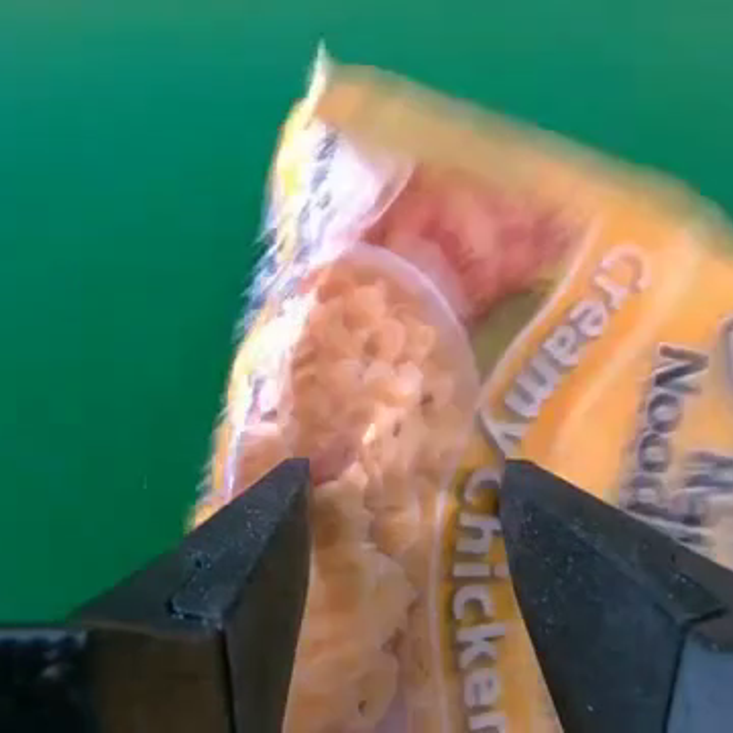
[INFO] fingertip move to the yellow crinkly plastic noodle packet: 22 millimetres right; 24 millimetres up; 26 millimetres forward
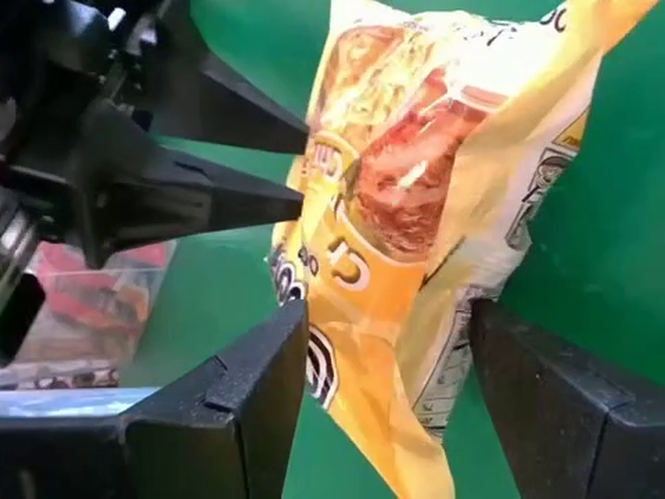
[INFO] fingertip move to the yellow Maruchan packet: 9 millimetres right; 51 millimetres up; 6 millimetres forward
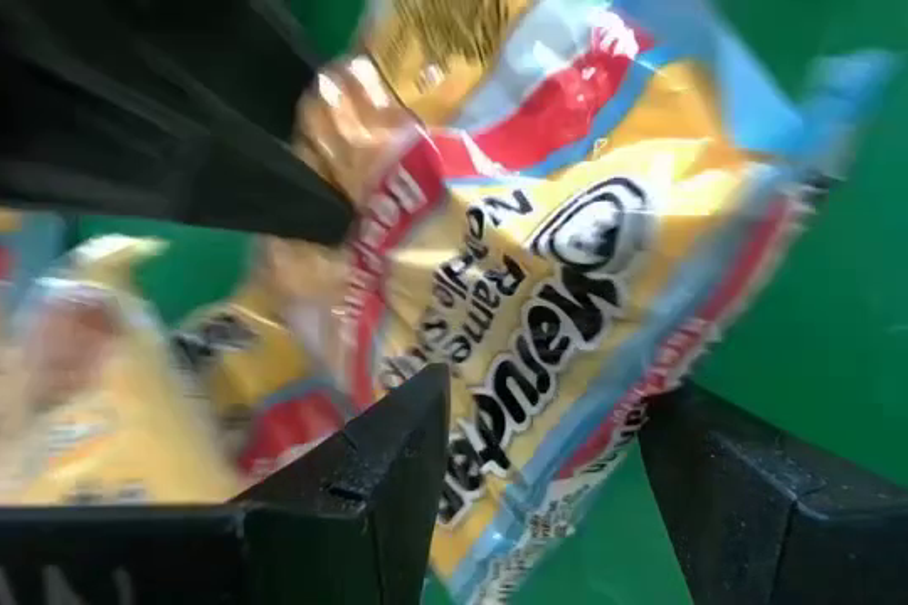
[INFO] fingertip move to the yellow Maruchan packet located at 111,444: 124 millimetres left; 38 millimetres down; 37 millimetres forward
